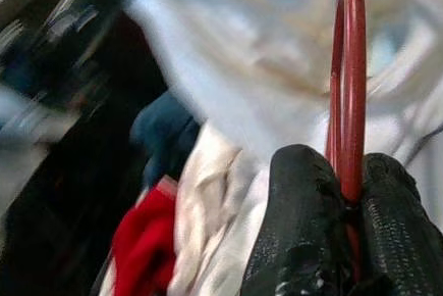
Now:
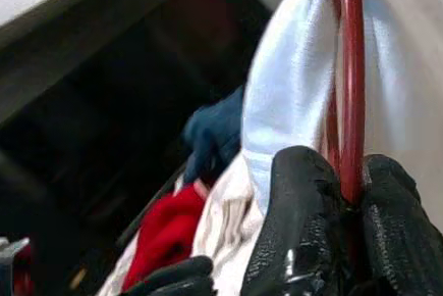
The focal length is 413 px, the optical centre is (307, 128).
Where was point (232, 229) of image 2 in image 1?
[215, 214]
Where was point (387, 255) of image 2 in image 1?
on the gripper
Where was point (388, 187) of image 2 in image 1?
on the gripper
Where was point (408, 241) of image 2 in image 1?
on the gripper
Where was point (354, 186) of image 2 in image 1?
on the gripper
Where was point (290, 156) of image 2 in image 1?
on the gripper
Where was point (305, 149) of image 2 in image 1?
on the gripper
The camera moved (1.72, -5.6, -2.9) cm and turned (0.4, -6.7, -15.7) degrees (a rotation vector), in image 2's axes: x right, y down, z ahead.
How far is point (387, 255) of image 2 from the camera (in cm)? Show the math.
Match in image 1: it moves with the camera, so can't triangulate
Estimated depth ≈ 6.2 cm
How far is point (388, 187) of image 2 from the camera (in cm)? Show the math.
Match in image 1: it moves with the camera, so can't triangulate
Estimated depth ≈ 7.9 cm
